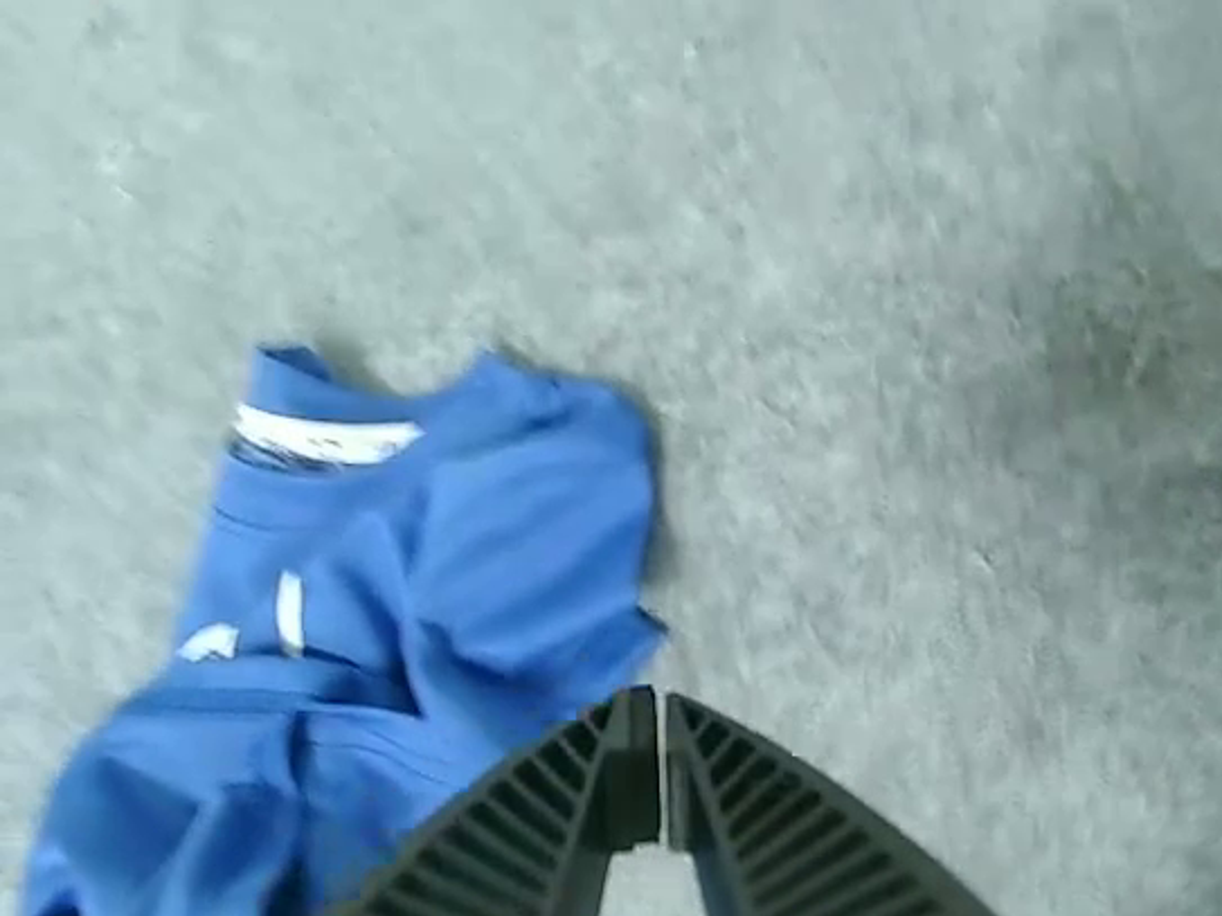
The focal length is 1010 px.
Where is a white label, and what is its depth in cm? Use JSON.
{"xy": [318, 439], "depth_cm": 31.9}
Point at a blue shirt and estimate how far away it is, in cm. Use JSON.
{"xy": [412, 602], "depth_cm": 28.2}
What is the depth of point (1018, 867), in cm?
26.3
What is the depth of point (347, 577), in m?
0.307
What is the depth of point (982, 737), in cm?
26.9
